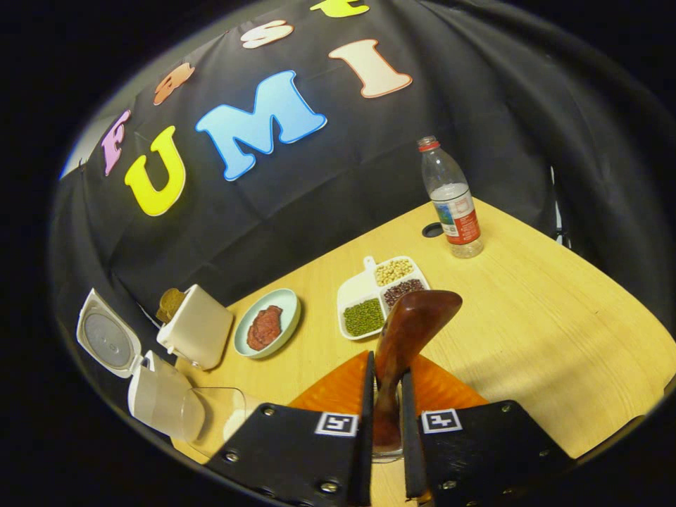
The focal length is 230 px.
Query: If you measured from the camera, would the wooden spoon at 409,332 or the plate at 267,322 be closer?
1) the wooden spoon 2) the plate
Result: 1
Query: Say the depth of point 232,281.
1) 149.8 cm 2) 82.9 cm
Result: 2
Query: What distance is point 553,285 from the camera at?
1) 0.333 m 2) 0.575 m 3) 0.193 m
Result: 3
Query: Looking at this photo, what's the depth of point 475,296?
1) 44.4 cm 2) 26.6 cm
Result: 2
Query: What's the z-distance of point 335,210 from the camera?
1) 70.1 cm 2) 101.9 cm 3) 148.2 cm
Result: 1
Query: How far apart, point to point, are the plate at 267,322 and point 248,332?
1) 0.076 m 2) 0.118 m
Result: 1
